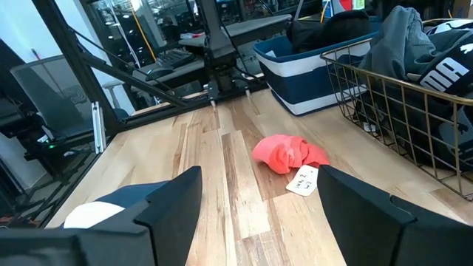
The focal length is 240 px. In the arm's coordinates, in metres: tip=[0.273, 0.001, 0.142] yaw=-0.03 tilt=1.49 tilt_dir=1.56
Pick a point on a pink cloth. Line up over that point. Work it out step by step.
Pink cloth: pixel (288, 154)
Where the gripper would land: below the picture
Gap right in the picture ~ 0.024 m
Gap up in the picture ~ 0.204 m
Picture right, in the arm's axes = (cos(yaw), sin(yaw)) = (cos(-0.03), sin(-0.03)) = (1.000, -0.030)
Picture up, in the arm's axes = (-sin(yaw), cos(yaw)) = (0.030, 1.000)
Move = gap right * picture right + gap up * picture up = 0.024 * (1.000, -0.030) + 0.204 * (0.030, 1.000) = (0.030, 0.203) m
New position = tip + move = (0.273, 0.001) + (0.030, 0.203) = (0.303, 0.204) m
Distance to move = sqrt(0.030**2 + 0.203**2) = 0.205 m
Lined up before moving (within 0.02 m)? 0.205 >= 0.02, so no
